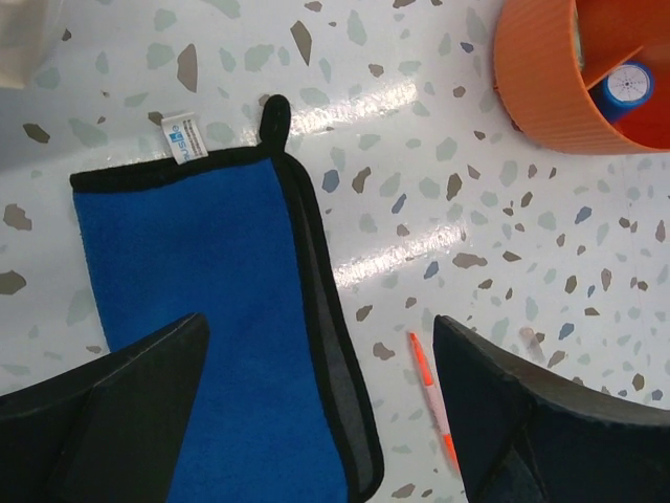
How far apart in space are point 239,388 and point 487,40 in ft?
1.004

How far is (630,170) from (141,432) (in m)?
0.412

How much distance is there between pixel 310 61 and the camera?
0.265 m

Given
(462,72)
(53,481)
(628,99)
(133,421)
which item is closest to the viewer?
(53,481)

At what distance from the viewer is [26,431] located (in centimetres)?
6.1

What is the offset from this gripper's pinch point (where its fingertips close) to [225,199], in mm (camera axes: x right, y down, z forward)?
(-64, -59, 107)

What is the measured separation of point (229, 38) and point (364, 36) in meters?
0.089

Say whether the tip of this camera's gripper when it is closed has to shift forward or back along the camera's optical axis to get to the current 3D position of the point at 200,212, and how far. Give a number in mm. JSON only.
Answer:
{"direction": "forward", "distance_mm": 101}

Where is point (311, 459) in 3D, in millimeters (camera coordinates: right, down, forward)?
(-23, 153, 303)

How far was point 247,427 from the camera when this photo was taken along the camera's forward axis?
285 millimetres

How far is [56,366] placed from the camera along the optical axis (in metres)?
0.252

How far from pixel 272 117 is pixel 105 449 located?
0.694 ft

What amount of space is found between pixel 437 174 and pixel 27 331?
0.944 ft

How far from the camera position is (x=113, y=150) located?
0.242 metres

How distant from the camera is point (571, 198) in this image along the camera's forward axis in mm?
340

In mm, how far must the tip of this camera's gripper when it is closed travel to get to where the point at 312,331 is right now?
143

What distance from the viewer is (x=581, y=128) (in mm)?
245

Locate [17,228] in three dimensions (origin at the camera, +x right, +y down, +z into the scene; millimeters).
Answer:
(-189, -15, 234)

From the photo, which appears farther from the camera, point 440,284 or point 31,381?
point 440,284

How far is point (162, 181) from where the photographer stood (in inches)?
8.85

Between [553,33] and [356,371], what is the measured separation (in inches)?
9.89

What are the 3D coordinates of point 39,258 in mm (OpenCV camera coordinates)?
(-180, 2, 240)

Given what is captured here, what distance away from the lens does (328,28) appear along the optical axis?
26.5 centimetres

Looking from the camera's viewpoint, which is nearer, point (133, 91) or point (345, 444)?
point (133, 91)

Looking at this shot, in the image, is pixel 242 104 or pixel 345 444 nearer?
pixel 242 104

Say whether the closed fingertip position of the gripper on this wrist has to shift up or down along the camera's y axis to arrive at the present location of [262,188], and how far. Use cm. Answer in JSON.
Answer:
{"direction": "up", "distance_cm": 6.7}

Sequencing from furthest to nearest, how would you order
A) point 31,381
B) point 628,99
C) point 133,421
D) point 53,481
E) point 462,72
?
1. point 462,72
2. point 31,381
3. point 628,99
4. point 133,421
5. point 53,481
